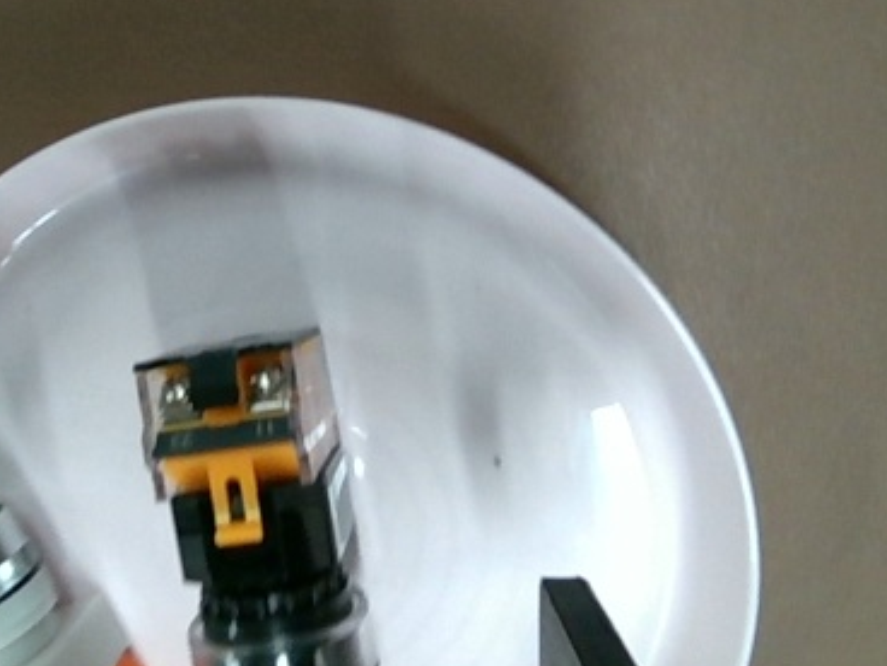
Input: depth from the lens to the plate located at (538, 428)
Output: 18.6 centimeters.
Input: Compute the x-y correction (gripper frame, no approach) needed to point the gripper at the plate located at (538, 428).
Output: Right by 5.3 centimeters; up by 2.3 centimeters.
